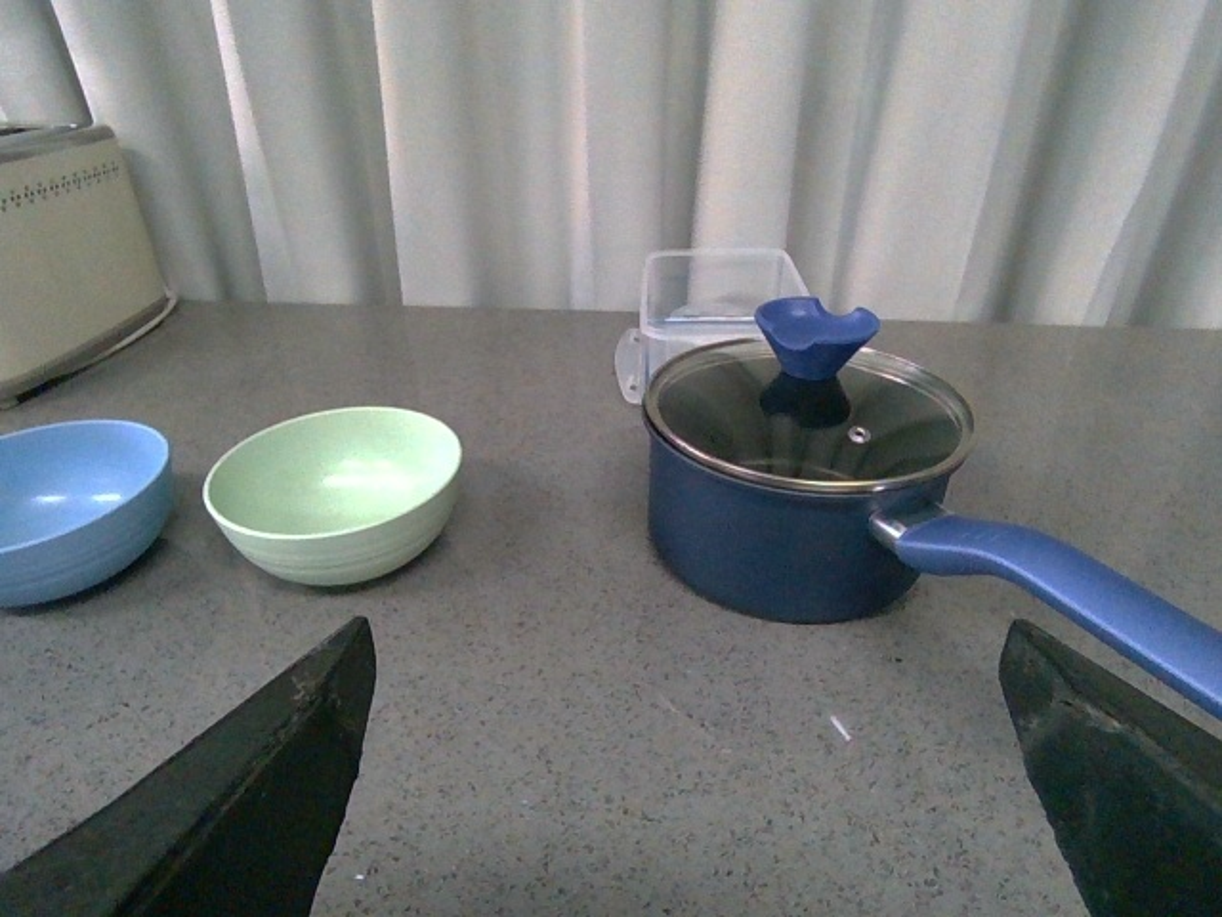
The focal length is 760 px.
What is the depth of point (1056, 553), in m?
0.27
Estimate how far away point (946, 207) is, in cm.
69.6
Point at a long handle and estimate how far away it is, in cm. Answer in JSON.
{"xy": [1072, 595], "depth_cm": 25.8}
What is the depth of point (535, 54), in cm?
67.7
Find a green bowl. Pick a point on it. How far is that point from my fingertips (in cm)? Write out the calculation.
Where the fingertips would meet: at (671, 638), depth ≈ 10.0 cm
Green bowl: at (333, 493), depth ≈ 46.0 cm
Forward = object depth - fingertip depth = 46.0 - 10.0 = 36.0 cm
Right of the fingertips ≈ -17.7 cm
Down from the fingertips ≈ -0.6 cm
Straight-line distance = sqrt(forward^2 + right^2 + down^2) = sqrt(36.0^2 + (-17.7)^2 + (-0.6)^2) = 40.1 cm
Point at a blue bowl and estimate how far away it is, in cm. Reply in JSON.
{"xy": [71, 505], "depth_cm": 44.9}
